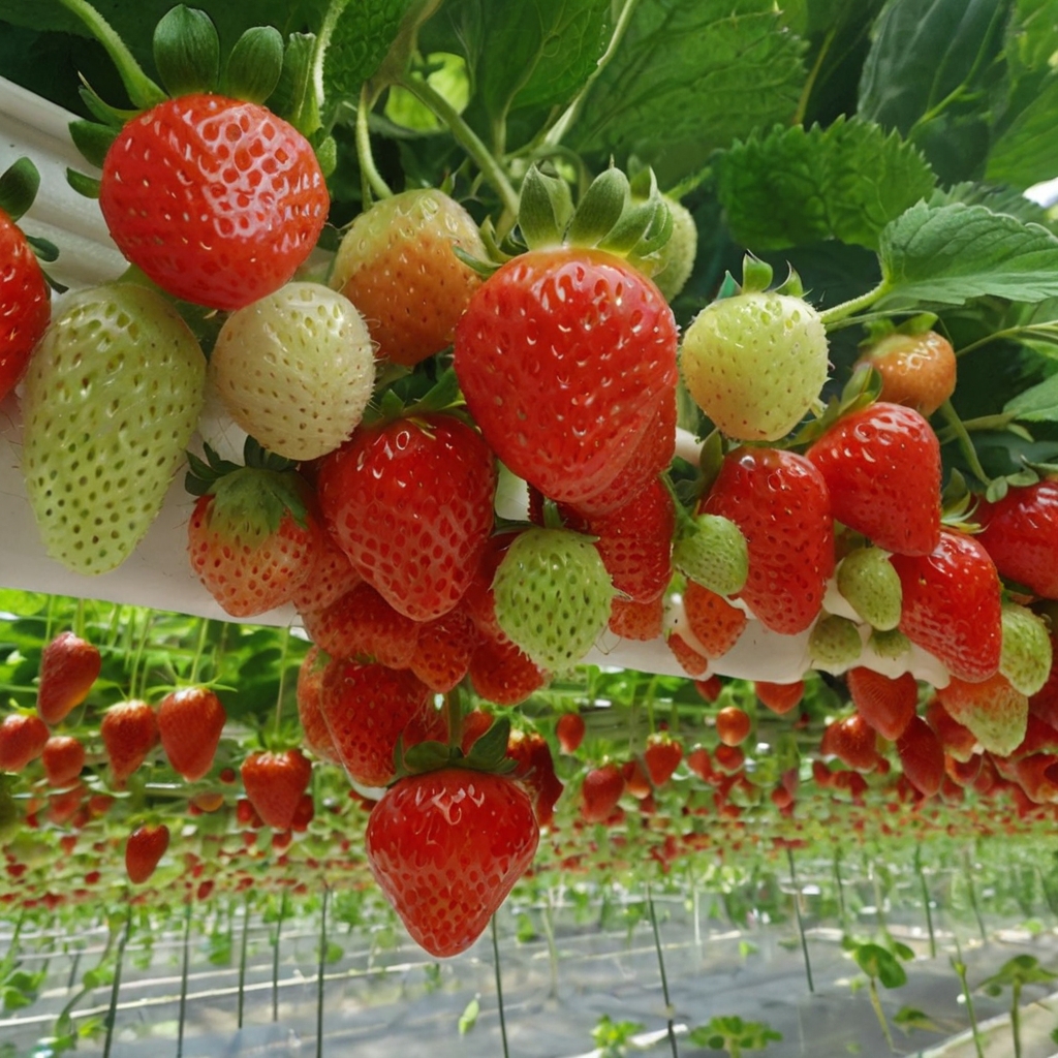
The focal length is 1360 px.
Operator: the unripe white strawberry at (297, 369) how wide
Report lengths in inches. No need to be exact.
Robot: 1
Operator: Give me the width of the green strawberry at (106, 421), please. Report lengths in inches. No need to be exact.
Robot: 1
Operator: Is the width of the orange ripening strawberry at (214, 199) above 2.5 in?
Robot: Nope.
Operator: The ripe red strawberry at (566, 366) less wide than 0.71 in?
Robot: Nope.
